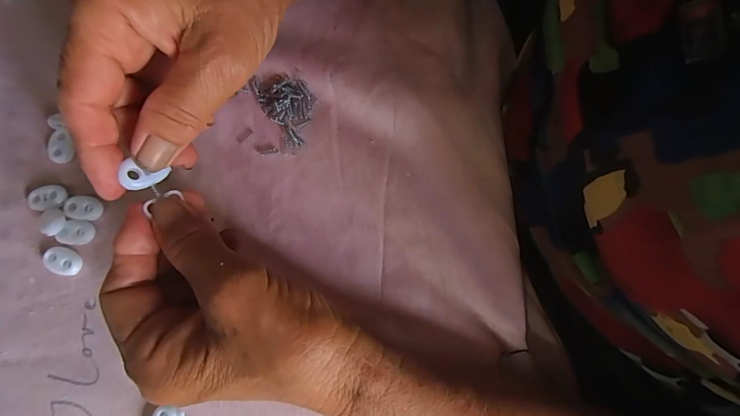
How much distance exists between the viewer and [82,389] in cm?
22.6

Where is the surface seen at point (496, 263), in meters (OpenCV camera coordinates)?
(0.076, 0.033, 0.232)

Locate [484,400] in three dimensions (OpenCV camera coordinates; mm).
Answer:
(53, 90, 180)

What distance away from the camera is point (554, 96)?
8.39 inches

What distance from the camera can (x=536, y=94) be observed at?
0.232 m

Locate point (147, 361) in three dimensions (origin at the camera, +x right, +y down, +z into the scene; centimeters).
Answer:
(-8.8, 6.0, 15.2)

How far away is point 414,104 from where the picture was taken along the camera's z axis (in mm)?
247

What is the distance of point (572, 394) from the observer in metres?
0.222

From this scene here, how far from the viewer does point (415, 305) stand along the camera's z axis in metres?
0.235

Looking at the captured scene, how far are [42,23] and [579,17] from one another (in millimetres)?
339

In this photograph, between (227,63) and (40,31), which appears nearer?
(227,63)

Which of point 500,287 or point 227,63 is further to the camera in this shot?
point 500,287

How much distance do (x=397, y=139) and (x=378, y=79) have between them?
0.042m

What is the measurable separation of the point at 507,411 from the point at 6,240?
0.306 m

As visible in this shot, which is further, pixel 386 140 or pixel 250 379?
pixel 386 140

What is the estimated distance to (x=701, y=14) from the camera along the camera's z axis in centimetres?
14.9

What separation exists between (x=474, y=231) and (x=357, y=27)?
0.527 feet

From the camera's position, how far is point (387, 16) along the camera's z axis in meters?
0.271

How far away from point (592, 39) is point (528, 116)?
0.204ft

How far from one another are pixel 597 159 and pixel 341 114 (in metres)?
0.151

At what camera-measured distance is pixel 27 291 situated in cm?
23.6

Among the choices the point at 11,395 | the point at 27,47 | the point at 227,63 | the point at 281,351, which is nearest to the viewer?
the point at 281,351

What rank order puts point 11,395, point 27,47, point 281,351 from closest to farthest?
point 281,351
point 11,395
point 27,47
